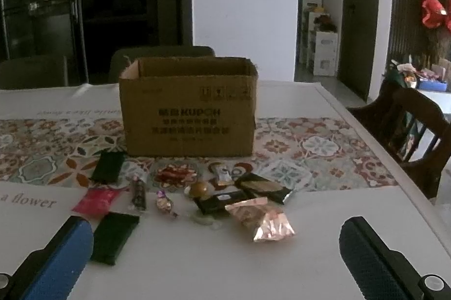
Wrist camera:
Query: the brown cardboard box at (183, 106) how wide
No need to be exact.
Result: 22 cm.
Query: need distance the pink packet at (96, 202) to the brown cardboard box at (183, 106)
No need to be exact.
Result: 21 cm.
